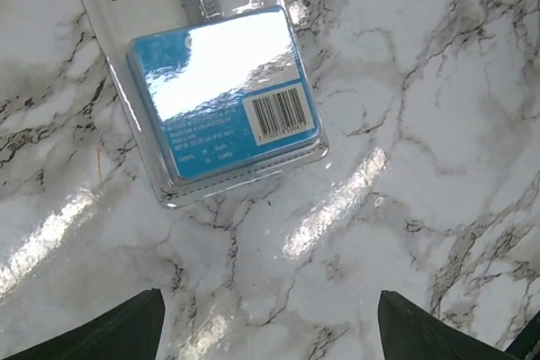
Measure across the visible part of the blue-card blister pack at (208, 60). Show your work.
Real size ≈ 9.5 cm
Edges: (118, 91), (293, 32)
Apparent size = sqrt((293 - 118)^2 + (91 - 32)^2) = 185 px
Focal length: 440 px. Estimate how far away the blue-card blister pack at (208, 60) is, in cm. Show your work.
Distance = focal length * real size / apparent size = 440 * 9.5 / 185 = 22.6 cm
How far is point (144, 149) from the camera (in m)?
0.23
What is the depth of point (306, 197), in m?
0.26
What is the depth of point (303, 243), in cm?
26.4
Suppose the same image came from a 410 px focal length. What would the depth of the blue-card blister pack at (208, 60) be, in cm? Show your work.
Distance = focal length * real size / apparent size = 410 * 9.5 / 185 = 21.1 cm
